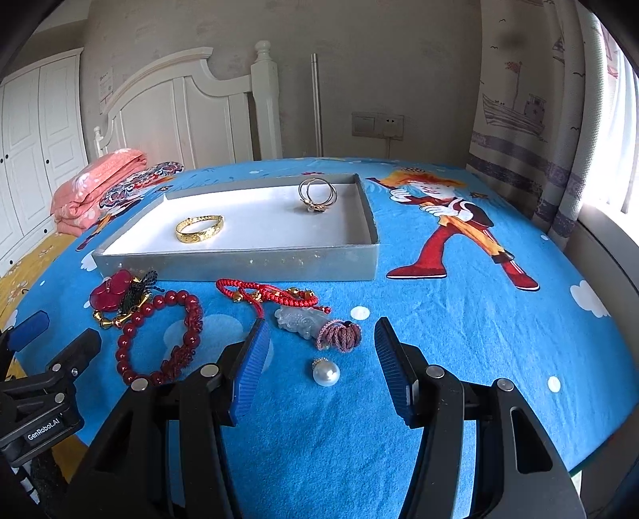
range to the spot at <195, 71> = 691 mm
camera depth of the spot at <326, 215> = 270 mm
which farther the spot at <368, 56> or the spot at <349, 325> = The spot at <368, 56>
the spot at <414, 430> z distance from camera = 93 mm
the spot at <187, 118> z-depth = 835 mm
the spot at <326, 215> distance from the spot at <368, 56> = 718 mm
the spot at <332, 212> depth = 277 mm
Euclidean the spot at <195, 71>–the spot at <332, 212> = 1010 mm
